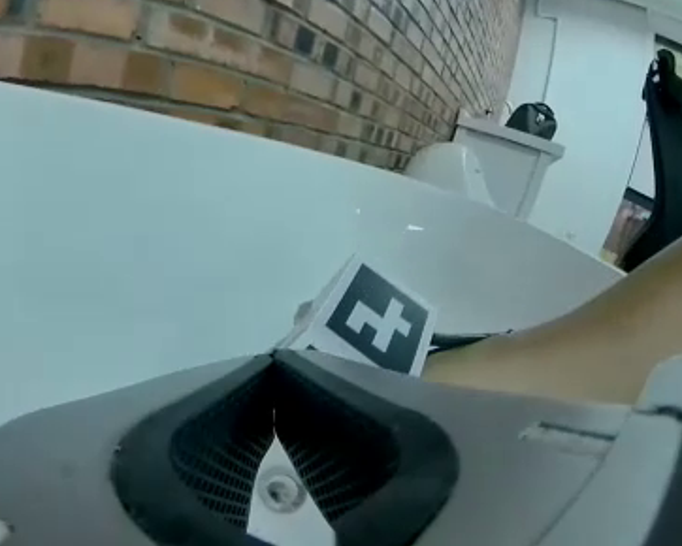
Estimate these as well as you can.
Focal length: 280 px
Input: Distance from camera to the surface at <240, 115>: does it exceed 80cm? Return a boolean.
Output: false
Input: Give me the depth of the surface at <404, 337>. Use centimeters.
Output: 15.8cm
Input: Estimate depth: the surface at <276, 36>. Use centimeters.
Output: 31.7cm
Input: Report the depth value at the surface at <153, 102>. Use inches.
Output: 9.4in
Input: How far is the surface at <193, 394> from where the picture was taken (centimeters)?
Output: 7.5cm
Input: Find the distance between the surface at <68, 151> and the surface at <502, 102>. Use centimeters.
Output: 305.6cm
